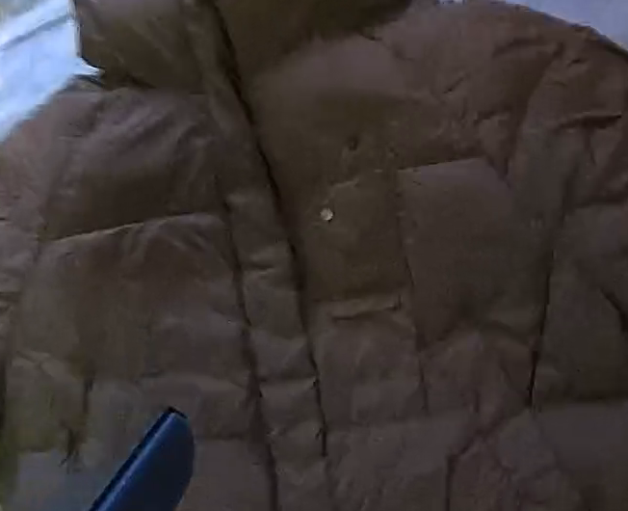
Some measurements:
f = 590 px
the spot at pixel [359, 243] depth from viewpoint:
40.9 centimeters
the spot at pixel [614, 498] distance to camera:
34.0 centimeters
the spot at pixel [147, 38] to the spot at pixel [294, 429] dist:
30.7 centimeters
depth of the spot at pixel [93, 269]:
45.5 centimeters
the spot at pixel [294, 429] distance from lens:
42.0 centimeters
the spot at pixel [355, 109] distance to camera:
40.2 centimeters
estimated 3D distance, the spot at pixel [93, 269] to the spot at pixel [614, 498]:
42.1 centimeters
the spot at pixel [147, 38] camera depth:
41.7 centimeters
